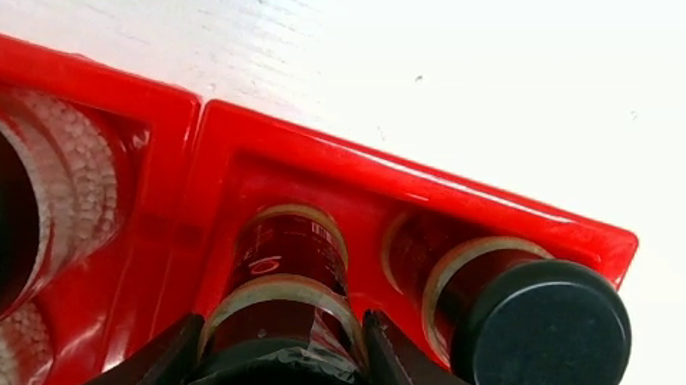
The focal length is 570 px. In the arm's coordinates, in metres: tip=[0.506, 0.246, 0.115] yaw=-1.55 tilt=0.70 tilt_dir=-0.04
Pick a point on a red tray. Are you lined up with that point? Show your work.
Red tray: pixel (211, 168)
Where the gripper would land if lowered vertically: (285, 323)
Gap right in the picture ≈ -0.017 m
Gap up in the picture ≈ 0.040 m
Picture right, in the arm's axes = (cos(yaw), sin(yaw)) = (cos(-1.55), sin(-1.55)) = (0.021, -1.000)
Picture up, in the arm's axes = (-sin(yaw), cos(yaw)) = (1.000, 0.021)
Move = gap right × picture right + gap up × picture up = -0.017 × (0.021, -1.000) + 0.040 × (1.000, 0.021) = (0.040, 0.018) m
New position = tip + move = (0.506, 0.246) + (0.040, 0.018) = (0.546, 0.264) m
Distance to move = √(0.040² + 0.018²) = 0.044 m
Lined up (within 0.02 m)? 0.044 ≥ 0.02, so no
